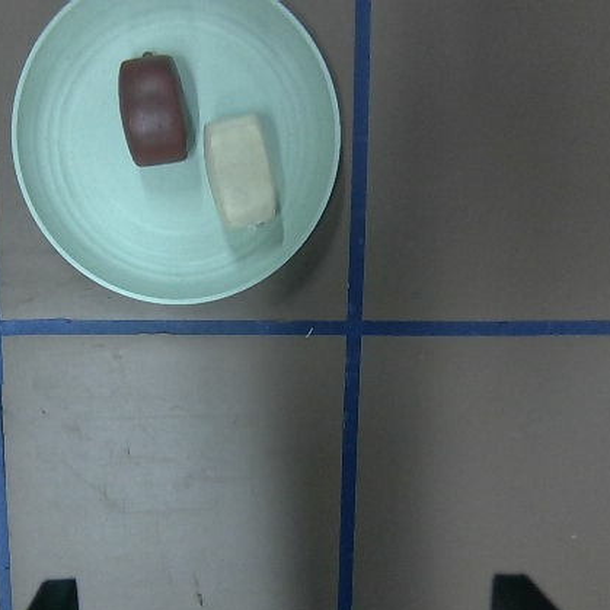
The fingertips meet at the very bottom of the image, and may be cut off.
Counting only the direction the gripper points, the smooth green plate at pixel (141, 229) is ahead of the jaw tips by 12 inches.
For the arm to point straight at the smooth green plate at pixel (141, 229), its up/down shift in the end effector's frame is 4 inches up.
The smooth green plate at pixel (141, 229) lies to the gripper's left.
